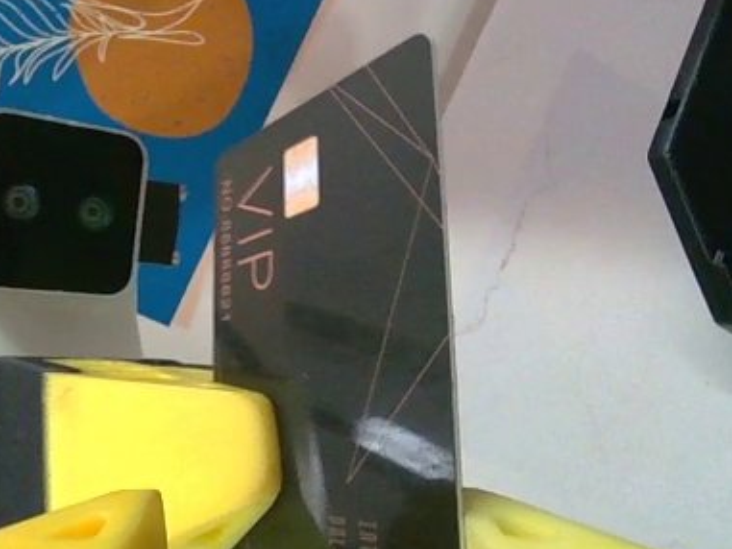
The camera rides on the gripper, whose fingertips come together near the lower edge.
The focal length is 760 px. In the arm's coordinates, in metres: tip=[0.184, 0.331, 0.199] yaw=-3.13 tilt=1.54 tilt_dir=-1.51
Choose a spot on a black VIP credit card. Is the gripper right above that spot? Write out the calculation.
Black VIP credit card: at (341, 317)
Where the gripper would land: (338, 543)
Offset right in the picture ≈ 0.020 m
Offset up in the picture ≈ 0.018 m
Picture right, in the arm's axes = (cos(yaw), sin(yaw)) = (cos(-3.13), sin(-3.13)) = (-1.000, -0.012)
Picture up, in the arm's axes = (-sin(yaw), cos(yaw)) = (0.012, -1.000)
Move = offset right · picture right + offset up · picture up = 0.020 · (-1.000, -0.012) + 0.018 · (0.012, -1.000) = (-0.020, -0.018) m
Goal = tip + move = (0.184, 0.331) + (-0.020, -0.018) = (0.164, 0.313) m
Distance to move = √((-0.020)² + (-0.018)²) = 0.027 m
Lined up (within 0.02 m)? 0.027 ≥ 0.02, so no
